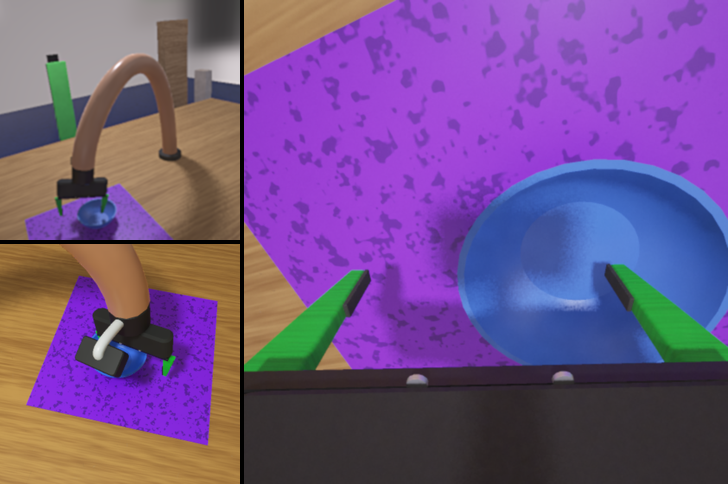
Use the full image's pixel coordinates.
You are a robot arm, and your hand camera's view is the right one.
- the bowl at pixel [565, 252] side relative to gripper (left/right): Right.
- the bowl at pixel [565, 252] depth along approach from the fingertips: 2.0 centimetres.
